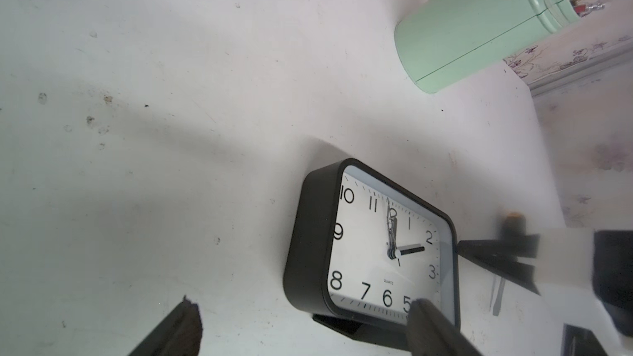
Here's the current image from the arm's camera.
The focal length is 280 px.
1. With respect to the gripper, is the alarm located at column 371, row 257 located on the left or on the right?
right
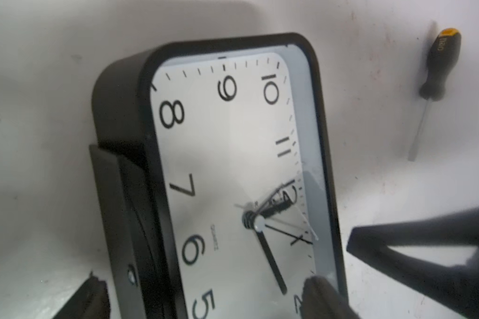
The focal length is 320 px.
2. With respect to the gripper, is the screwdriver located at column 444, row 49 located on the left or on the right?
right
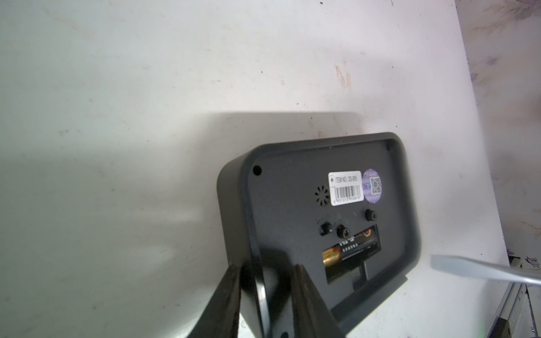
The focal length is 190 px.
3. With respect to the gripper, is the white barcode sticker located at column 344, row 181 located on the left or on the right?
right
